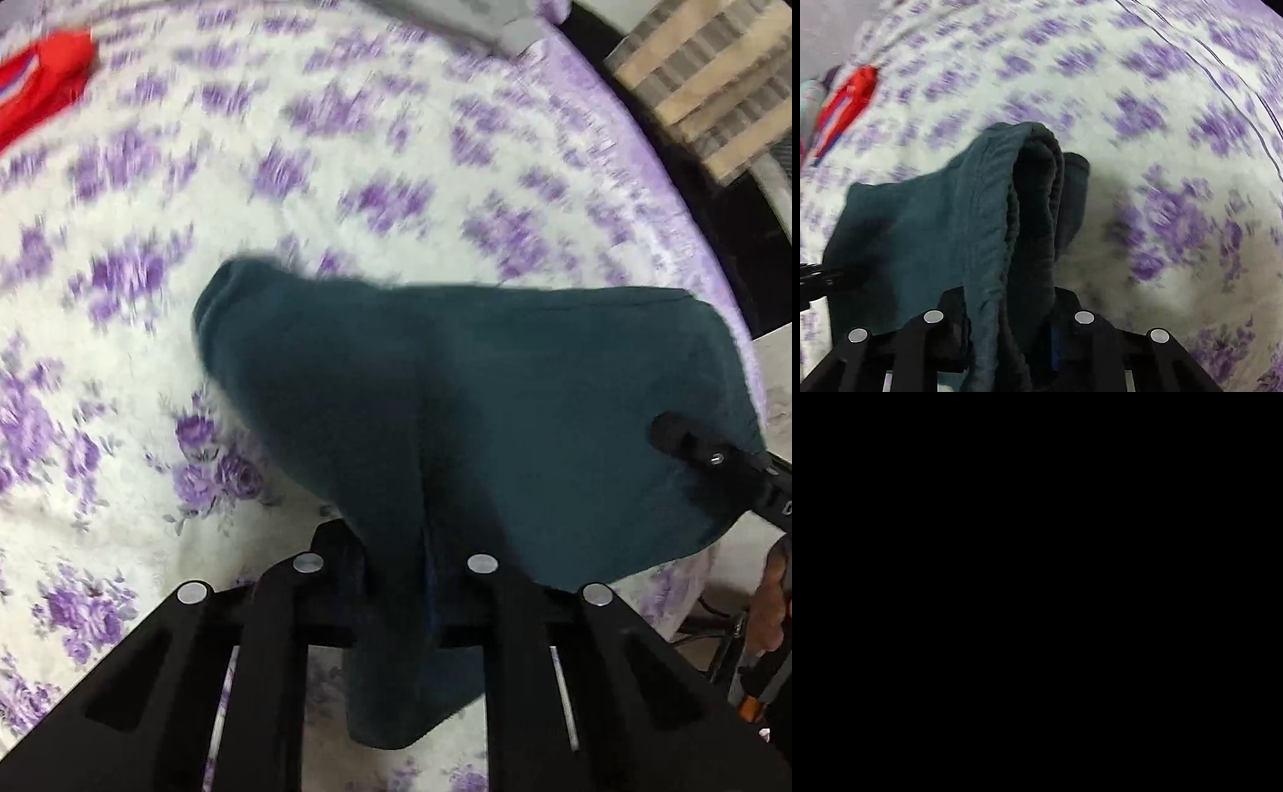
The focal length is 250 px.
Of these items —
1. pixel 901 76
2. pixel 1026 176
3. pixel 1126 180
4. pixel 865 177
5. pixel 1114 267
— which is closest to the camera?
pixel 1026 176

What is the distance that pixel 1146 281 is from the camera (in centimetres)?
13.5

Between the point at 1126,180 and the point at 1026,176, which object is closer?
the point at 1026,176

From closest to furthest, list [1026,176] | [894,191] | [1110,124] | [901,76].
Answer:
1. [1026,176]
2. [1110,124]
3. [894,191]
4. [901,76]

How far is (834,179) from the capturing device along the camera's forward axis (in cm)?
33.1

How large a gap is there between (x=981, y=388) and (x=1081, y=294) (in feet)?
0.30

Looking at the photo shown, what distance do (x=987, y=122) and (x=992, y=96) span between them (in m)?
0.04

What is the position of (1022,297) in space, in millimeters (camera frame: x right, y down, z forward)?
(-7, 40, 95)

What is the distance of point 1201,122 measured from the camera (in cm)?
16.4

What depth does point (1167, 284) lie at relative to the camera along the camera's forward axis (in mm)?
130

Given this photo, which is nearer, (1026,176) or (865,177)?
(1026,176)

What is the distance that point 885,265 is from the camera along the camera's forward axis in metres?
0.19

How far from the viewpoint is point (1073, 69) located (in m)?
0.23

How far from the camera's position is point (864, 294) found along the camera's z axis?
0.576ft

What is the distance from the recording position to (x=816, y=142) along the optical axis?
1.525 ft

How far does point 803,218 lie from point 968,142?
429 millimetres

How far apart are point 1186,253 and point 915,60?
508mm

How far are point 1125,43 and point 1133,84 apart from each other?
6.9 cm

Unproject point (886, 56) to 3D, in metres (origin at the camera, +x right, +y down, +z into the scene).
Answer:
(-0.348, -0.337, 0.445)

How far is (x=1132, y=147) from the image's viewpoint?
0.580ft

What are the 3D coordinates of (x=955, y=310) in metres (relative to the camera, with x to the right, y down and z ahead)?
(-0.030, 0.041, 0.080)

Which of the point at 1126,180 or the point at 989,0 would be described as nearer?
the point at 1126,180

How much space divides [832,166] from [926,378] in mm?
487
